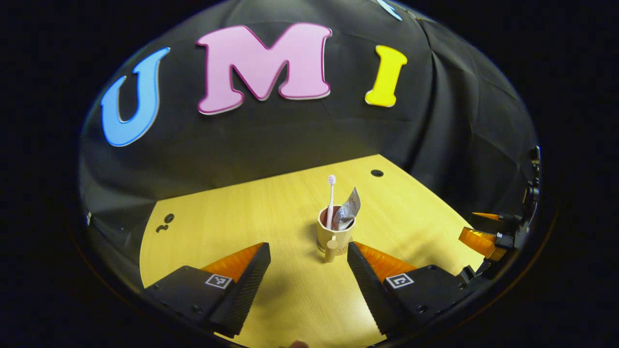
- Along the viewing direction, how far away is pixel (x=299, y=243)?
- 34.8cm
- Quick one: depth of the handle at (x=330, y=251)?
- 25.0cm
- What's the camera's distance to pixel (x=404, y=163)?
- 75.2cm
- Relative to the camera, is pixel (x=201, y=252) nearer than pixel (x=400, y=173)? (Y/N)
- Y
